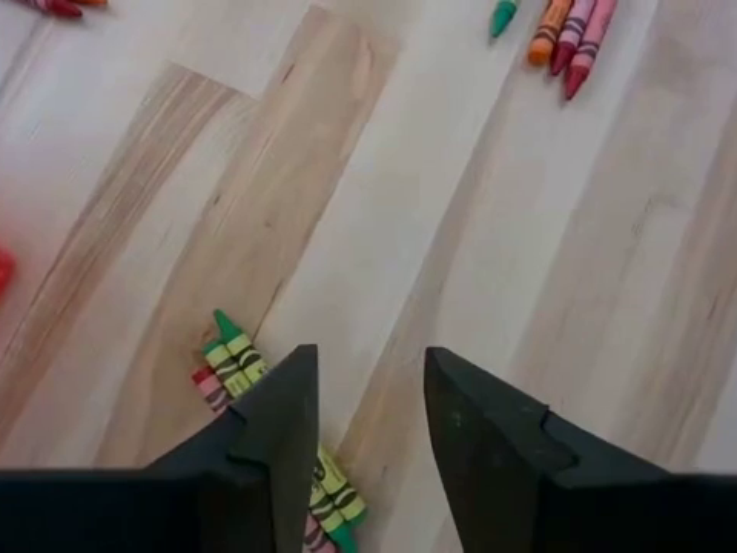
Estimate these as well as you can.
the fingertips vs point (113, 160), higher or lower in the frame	Lower.
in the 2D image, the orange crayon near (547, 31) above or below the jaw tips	Above.
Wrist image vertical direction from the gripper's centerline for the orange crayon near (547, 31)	Up.
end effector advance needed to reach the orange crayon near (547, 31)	127 millimeters.
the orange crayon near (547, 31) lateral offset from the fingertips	Right: 79 millimeters.
